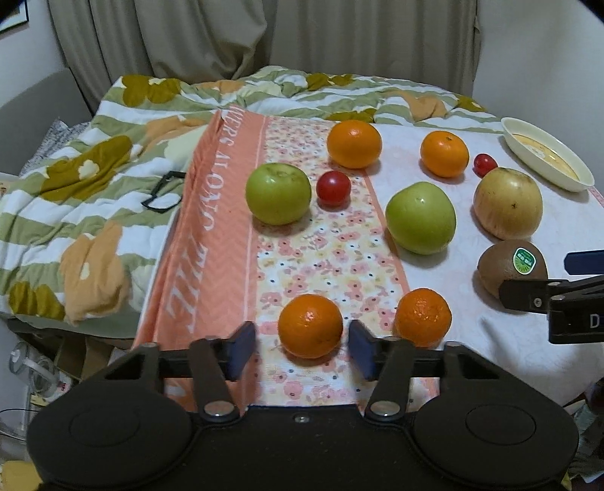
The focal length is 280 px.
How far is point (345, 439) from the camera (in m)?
0.053
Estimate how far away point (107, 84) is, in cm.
97.8
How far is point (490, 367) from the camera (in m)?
0.074
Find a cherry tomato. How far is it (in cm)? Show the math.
Location: (333, 187)
Opposite edges: (333, 170), (333, 206)
Size in pixels = 206 - 170 = 36 px
Actual size ≈ 3.2 cm
Distance from the camera = focal length · actual size / size in pixels = 280 · 3.2 / 36 = 24.9 cm
